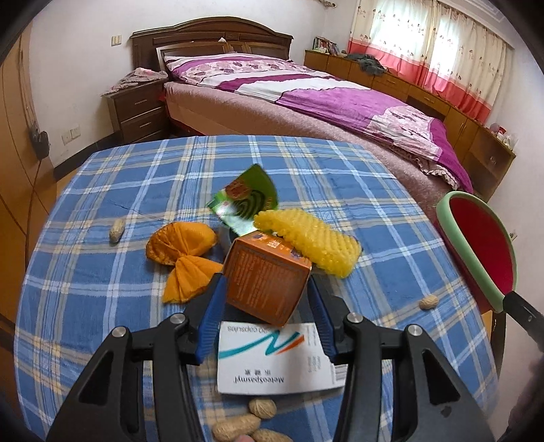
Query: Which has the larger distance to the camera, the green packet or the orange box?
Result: The green packet.
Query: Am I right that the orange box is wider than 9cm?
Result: No.
